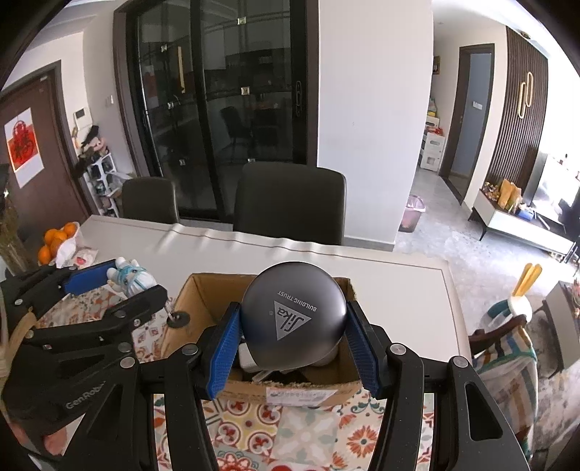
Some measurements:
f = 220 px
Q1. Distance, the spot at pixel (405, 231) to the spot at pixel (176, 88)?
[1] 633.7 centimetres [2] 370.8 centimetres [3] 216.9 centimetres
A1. 3

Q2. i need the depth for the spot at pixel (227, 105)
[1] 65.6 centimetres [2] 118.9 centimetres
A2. 2

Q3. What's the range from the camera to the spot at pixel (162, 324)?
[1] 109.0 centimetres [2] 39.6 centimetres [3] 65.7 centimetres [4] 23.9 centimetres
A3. 2

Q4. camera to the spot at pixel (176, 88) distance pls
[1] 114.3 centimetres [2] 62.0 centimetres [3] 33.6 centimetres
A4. 1

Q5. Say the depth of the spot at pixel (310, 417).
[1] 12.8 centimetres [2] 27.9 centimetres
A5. 2

